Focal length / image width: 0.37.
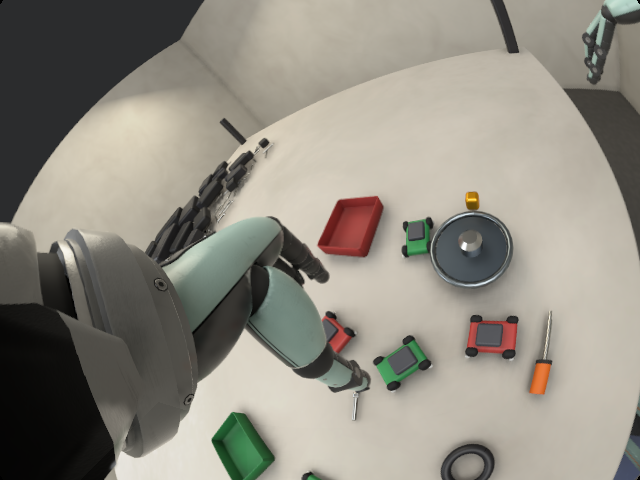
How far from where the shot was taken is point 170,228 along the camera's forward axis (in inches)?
44.23

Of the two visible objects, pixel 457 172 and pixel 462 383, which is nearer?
pixel 462 383

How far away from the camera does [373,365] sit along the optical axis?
0.324 metres

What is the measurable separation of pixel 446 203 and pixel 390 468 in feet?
1.478

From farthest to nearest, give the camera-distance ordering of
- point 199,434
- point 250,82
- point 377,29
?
1. point 250,82
2. point 377,29
3. point 199,434

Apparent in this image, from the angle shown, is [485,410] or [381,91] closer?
[485,410]

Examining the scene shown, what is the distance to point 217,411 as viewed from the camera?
0.427 metres

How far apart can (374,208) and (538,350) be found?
1.251ft

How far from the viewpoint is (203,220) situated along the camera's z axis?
1028mm

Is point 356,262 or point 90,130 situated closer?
point 356,262

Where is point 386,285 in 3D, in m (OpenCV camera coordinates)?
(0.113, 0.078, 0.393)

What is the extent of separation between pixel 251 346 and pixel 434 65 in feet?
4.068

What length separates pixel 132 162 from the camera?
1914mm

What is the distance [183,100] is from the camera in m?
2.241

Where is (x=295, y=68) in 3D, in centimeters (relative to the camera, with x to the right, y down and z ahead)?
(-26.6, -186.2, 213.1)

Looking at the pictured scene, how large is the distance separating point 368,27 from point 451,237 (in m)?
2.177

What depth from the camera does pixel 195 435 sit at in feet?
1.352

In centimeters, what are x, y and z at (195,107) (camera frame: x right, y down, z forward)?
(-154.2, -164.1, 237.4)

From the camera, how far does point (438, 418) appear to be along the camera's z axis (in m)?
0.223

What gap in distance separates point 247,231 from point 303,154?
88.1cm

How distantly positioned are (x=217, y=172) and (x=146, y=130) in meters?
1.541

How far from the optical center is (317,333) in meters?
0.096

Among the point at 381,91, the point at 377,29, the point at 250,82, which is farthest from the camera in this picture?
the point at 250,82
